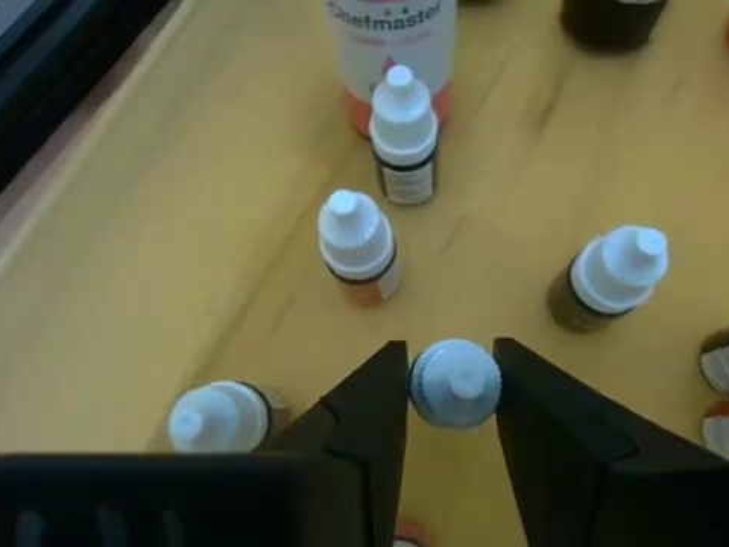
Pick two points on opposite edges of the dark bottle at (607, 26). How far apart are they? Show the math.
Actual size ≈ 2.9 cm
Edges: (562, 26), (653, 26)
Size in pixels = 653 − 562 = 91 px
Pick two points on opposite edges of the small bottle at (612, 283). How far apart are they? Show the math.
Actual size ≈ 1.7 cm
Edges: (588, 244), (630, 311)
Size in pixels = √((630 − 588)² + (311 − 244)²) = 79 px
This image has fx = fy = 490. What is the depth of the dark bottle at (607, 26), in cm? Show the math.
Distance from the camera = focal length × actual size ÷ size in pixels = 490 × 2.9 ÷ 91 = 15.6 cm
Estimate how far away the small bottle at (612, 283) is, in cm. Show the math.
Distance from the camera = focal length × actual size ÷ size in pixels = 490 × 1.7 ÷ 79 = 10.5 cm
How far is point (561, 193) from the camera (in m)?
0.151
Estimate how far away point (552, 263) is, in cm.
14.5
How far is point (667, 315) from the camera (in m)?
0.139
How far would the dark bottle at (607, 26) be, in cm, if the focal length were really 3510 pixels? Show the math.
Distance from the camera = focal length × actual size ÷ size in pixels = 3510 × 2.9 ÷ 91 = 111.9 cm
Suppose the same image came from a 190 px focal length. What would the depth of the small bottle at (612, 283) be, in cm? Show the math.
Distance from the camera = focal length × actual size ÷ size in pixels = 190 × 1.7 ÷ 79 = 4.1 cm
